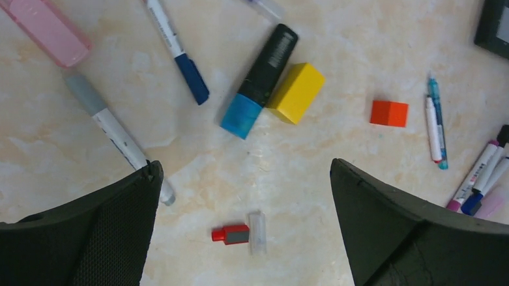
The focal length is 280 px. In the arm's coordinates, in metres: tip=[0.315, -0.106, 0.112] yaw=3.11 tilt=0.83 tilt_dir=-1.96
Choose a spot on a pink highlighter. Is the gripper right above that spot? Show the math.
Pink highlighter: at (56, 35)
Spot straight below the gripper: (206, 140)
Offset right in the picture: about -0.105 m
Offset up in the picture: about 0.078 m
Picture right, in the arm's axes = (cos(yaw), sin(yaw)) = (cos(3.11), sin(3.11)) = (-1.000, 0.032)
Picture up, in the arm's axes = (-sin(yaw), cos(yaw)) = (-0.032, -1.000)
Move = offset right * picture right + offset up * picture up = -0.105 * (-1.000, 0.032) + 0.078 * (-0.032, -1.000) = (0.103, -0.081) m
Target = tip + move = (0.315, -0.106) + (0.103, -0.081) = (0.418, -0.187) m
Distance to move = sqrt(0.103^2 + (-0.081)^2) = 0.131 m
Lined up (within 0.02 m)? 0.131 >= 0.02, so no
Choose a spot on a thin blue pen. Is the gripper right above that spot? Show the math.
Thin blue pen: at (433, 83)
Spot straight below the gripper: (206, 140)
Offset right in the picture: about 0.263 m
Offset up in the picture: about 0.054 m
Picture right, in the arm's axes = (cos(yaw), sin(yaw)) = (cos(3.11), sin(3.11)) = (-1.000, 0.032)
Picture up, in the arm's axes = (-sin(yaw), cos(yaw)) = (-0.032, -1.000)
Move = offset right * picture right + offset up * picture up = 0.263 * (-1.000, 0.032) + 0.054 * (-0.032, -1.000) = (-0.265, -0.046) m
Target = tip + move = (0.315, -0.106) + (-0.265, -0.046) = (0.050, -0.152) m
Distance to move = sqrt((-0.265)^2 + (-0.046)^2) = 0.269 m
Lined up (within 0.02 m)? 0.269 >= 0.02, so no
